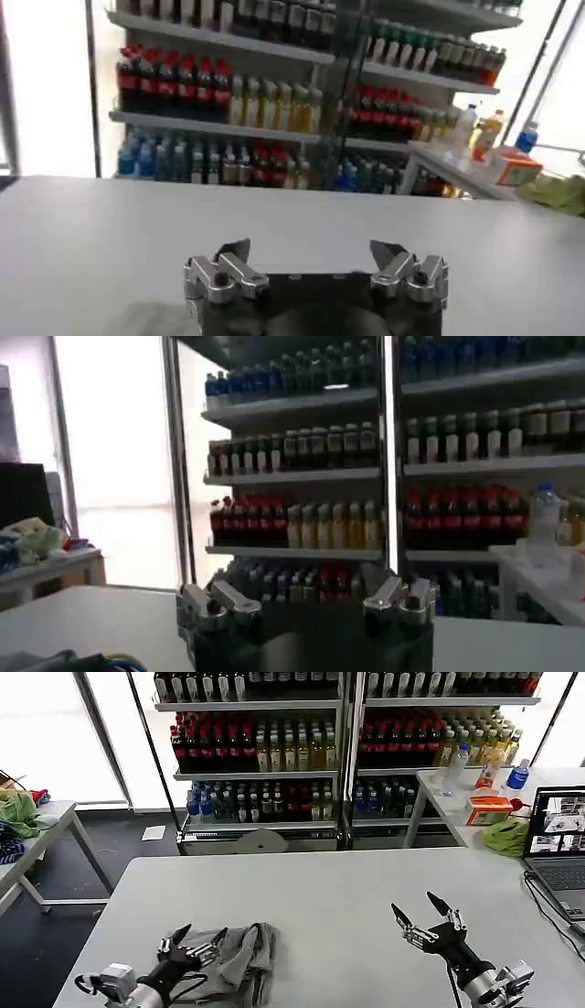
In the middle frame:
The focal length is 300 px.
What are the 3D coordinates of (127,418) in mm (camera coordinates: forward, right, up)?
(2492, -1406, 757)

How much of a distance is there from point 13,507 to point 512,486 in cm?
228.4

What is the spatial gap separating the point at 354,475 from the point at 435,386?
47.2 centimetres

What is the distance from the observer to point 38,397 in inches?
107.38

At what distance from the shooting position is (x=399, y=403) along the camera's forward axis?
119.0cm

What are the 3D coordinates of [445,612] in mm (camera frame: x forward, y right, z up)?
(1247, 621, -428)

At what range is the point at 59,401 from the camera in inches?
105.00

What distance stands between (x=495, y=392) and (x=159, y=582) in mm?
2646

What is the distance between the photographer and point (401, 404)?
1.213 meters

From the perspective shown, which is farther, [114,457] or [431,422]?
[114,457]

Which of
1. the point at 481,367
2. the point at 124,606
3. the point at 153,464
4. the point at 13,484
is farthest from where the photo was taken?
the point at 153,464

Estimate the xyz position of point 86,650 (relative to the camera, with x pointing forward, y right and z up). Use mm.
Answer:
(521, -365, -245)

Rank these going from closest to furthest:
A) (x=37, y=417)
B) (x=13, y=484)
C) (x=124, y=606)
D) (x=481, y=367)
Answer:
(x=124, y=606) → (x=481, y=367) → (x=13, y=484) → (x=37, y=417)

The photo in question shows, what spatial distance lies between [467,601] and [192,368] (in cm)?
230.8

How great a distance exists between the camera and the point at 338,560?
155.6 cm

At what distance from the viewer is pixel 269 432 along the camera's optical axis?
1.787 metres

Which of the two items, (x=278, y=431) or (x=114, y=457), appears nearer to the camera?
(x=278, y=431)

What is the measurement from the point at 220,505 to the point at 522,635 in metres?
1.387

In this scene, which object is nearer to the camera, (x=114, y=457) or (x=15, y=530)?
(x=15, y=530)

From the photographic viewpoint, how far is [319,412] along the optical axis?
59.12 inches

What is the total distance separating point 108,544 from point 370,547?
2463mm

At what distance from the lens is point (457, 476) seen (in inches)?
57.73

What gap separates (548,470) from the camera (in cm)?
138.0
